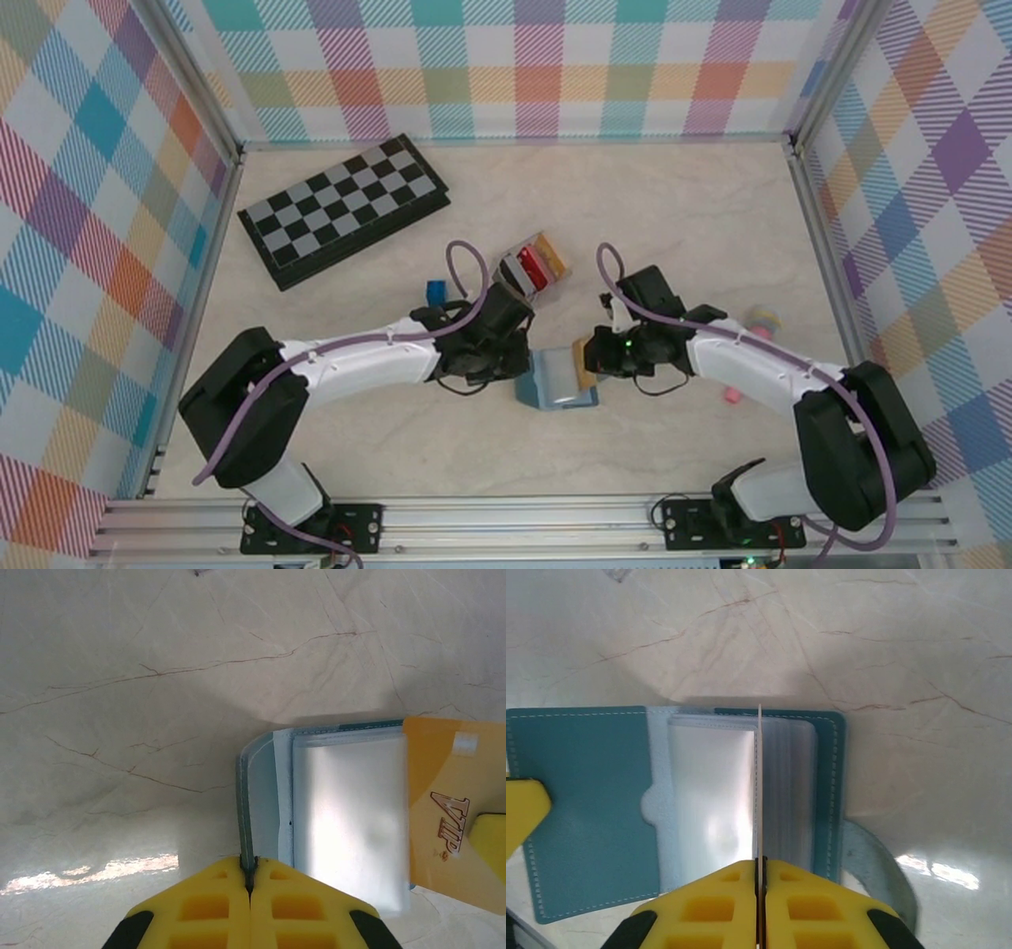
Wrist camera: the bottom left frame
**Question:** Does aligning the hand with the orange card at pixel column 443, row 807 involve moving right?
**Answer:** yes

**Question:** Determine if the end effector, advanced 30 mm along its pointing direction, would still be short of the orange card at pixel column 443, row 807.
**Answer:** yes

